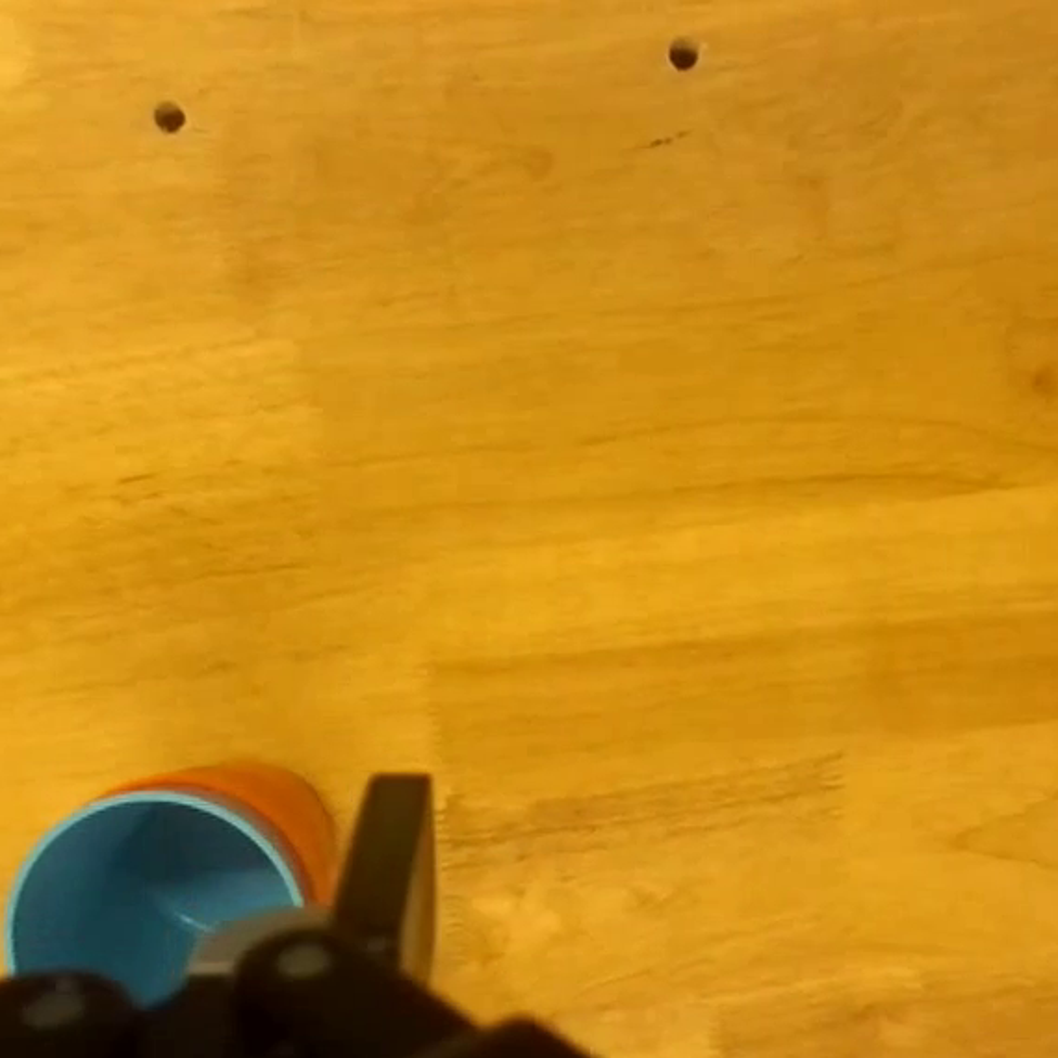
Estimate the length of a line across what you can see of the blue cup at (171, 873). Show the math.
True size ≈ 10.1 cm
Endpoints: (8, 965), (316, 793)
Size in the image = √((316 − 8)² + (965 − 793)²) = 353 px
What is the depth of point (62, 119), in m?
0.426
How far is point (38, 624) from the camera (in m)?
0.445
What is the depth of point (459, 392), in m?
0.433
